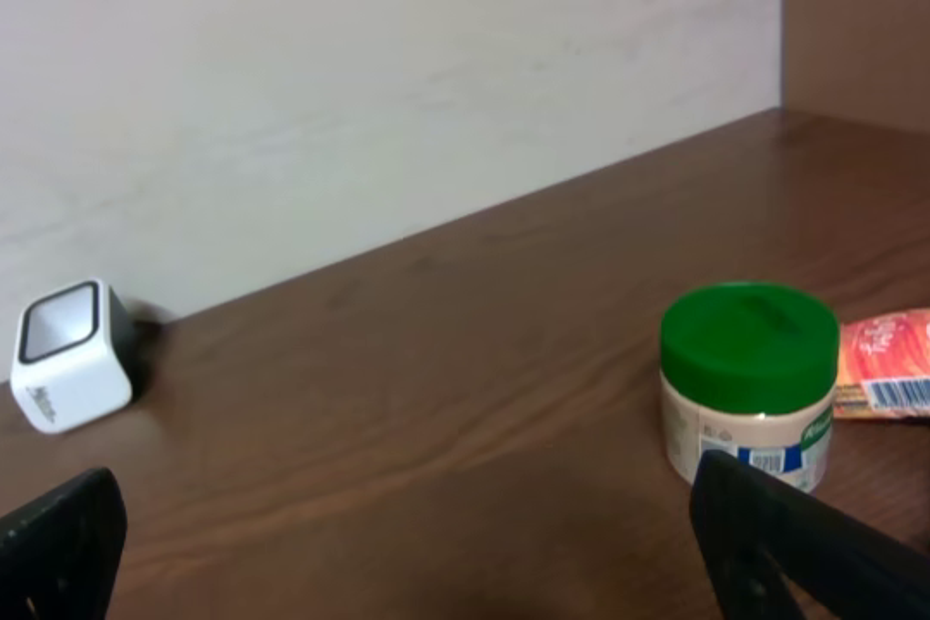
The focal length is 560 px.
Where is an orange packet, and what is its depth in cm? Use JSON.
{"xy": [901, 362], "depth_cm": 25.1}
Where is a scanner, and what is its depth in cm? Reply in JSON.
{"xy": [71, 357], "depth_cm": 46.7}
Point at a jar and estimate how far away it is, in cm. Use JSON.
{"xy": [750, 383], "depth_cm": 21.6}
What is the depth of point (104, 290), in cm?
51.7
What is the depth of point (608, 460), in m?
0.30
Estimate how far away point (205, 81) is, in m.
0.52
